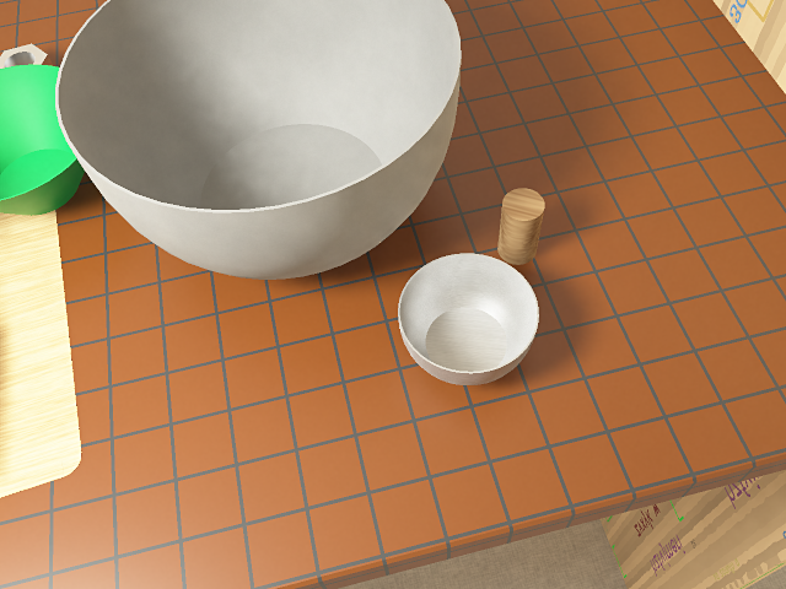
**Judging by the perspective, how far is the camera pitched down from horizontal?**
57 degrees

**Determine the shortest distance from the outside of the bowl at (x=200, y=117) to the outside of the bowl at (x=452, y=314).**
28 mm

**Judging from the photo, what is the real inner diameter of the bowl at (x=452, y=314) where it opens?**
78 mm

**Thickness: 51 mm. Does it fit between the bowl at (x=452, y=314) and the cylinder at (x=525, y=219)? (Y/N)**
N

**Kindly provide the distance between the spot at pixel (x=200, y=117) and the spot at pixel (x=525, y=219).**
251 mm

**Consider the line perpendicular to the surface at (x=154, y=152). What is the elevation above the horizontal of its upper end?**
35 degrees

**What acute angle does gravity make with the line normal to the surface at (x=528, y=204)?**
0 degrees

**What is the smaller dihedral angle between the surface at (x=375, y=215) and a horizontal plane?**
84 degrees

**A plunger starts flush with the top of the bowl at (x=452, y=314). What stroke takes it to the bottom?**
37 mm

